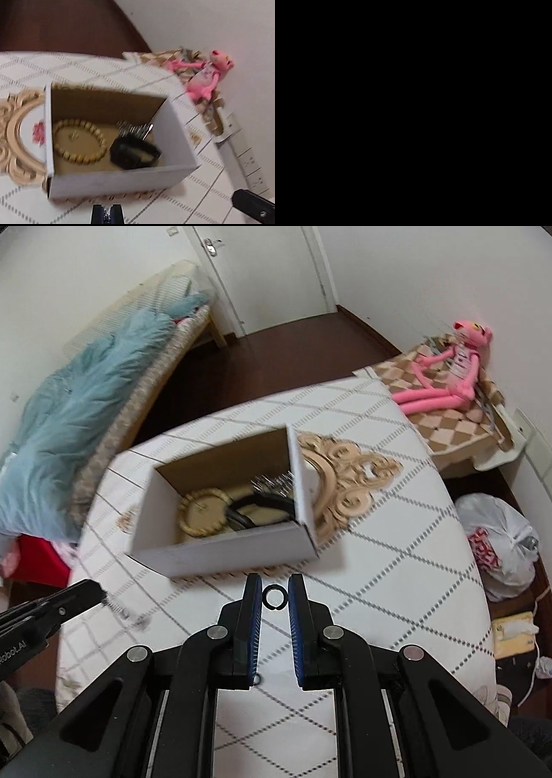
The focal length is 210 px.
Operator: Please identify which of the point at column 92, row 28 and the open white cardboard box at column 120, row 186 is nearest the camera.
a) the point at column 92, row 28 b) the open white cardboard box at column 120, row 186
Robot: b
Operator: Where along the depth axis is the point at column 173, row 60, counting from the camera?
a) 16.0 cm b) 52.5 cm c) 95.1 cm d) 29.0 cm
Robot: c
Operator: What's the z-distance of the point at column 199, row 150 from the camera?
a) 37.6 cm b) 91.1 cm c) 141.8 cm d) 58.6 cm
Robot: a
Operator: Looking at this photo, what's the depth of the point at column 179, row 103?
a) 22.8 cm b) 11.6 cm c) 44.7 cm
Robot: c
